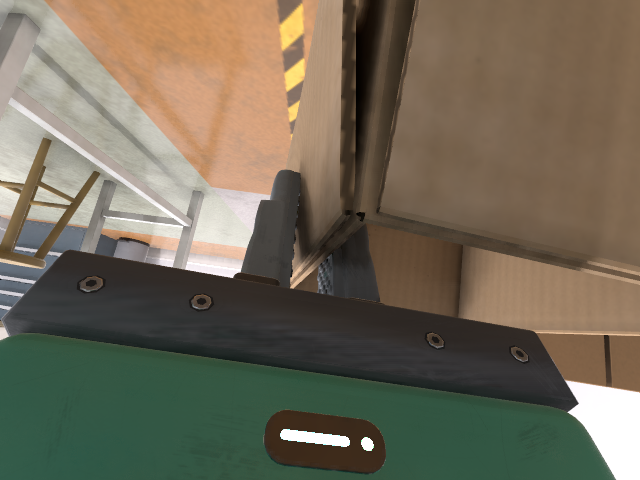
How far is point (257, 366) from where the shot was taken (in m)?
0.063

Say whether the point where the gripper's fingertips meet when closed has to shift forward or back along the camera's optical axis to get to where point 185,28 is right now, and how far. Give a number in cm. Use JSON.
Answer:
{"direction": "forward", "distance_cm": 52.6}

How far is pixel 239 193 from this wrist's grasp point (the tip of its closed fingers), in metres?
1.420

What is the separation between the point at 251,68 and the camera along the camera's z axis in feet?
2.523

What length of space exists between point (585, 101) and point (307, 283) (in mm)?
217

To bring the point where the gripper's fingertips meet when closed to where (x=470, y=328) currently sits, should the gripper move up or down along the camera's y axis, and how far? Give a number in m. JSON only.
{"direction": "down", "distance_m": 0.042}

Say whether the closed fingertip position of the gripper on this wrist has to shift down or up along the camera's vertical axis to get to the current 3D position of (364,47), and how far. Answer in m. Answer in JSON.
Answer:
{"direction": "up", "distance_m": 0.037}

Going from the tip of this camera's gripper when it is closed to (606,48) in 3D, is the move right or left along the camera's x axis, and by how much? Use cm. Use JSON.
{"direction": "right", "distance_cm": 6.7}

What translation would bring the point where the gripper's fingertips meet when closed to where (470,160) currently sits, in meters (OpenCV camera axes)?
(0.035, 0.005, -0.092)

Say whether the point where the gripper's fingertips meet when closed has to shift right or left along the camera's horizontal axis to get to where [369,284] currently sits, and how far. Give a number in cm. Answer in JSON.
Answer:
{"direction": "right", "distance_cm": 1.9}

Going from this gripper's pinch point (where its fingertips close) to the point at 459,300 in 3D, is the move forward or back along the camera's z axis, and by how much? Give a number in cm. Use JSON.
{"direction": "forward", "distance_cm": 12.9}

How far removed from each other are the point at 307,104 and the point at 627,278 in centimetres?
12.2

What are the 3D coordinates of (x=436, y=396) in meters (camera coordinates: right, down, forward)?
(0.022, 0.029, 0.066)

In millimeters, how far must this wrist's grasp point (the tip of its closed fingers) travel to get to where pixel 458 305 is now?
190

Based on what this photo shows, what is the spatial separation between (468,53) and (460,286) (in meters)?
0.252

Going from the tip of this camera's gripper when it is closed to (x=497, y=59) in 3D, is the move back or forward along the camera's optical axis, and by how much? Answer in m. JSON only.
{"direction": "back", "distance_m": 0.090}

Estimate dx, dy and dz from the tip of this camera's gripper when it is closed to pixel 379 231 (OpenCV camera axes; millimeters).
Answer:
(54, 14, 131)

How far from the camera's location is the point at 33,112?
2.510ft

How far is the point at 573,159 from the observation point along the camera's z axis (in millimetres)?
75

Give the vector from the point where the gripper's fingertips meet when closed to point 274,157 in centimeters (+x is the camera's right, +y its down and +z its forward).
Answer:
(-14.4, -24.9, 99.1)
